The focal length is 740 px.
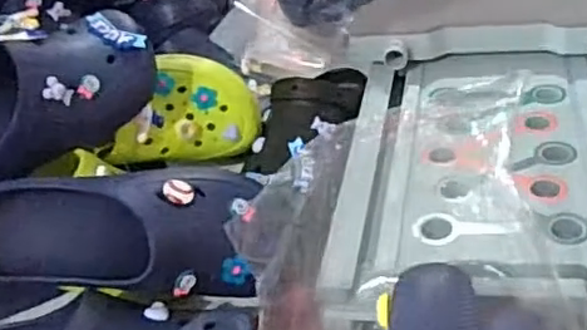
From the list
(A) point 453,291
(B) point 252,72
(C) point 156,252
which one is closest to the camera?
(A) point 453,291

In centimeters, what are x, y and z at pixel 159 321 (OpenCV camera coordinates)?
(-10.6, 12.6, 62.0)

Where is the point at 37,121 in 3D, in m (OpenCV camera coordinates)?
(-0.222, -0.039, 0.672)

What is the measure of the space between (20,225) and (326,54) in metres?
0.505

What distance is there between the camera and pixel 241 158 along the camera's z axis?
2.733 ft

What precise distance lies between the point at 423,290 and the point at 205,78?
1.349ft

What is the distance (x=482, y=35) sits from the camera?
84.7 cm

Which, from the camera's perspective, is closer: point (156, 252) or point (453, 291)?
point (453, 291)

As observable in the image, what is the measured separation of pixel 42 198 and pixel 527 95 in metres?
0.494

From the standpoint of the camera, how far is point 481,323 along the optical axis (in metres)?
0.468

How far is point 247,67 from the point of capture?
986 millimetres

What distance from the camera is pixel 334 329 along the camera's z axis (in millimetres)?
625

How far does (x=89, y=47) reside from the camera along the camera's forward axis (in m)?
0.716

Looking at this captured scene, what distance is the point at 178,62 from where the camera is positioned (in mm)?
815

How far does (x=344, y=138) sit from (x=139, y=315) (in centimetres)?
28.0

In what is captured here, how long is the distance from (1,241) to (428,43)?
492mm

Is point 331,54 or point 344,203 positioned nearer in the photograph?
point 344,203

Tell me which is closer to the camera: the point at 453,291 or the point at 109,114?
the point at 453,291

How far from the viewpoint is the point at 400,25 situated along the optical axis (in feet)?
3.413

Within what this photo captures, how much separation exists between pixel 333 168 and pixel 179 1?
0.395m

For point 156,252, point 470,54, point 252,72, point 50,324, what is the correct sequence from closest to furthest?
point 156,252 → point 50,324 → point 470,54 → point 252,72

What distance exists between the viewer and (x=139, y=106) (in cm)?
76.6

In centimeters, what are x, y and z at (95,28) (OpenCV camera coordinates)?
(-19.4, -13.6, 75.1)
